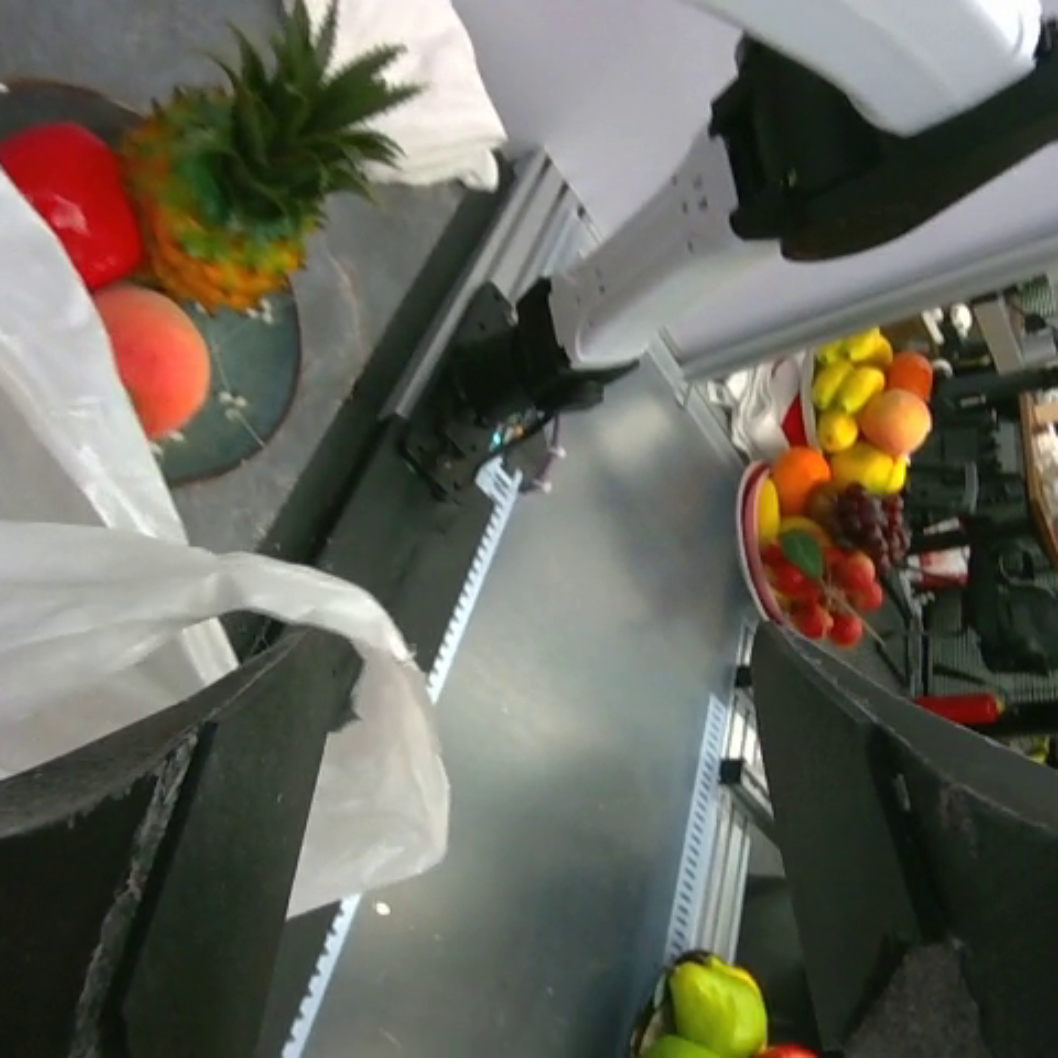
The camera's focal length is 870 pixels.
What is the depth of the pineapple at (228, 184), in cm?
42.2
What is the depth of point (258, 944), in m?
0.112
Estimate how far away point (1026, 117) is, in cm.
28.5
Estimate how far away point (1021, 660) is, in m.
3.457
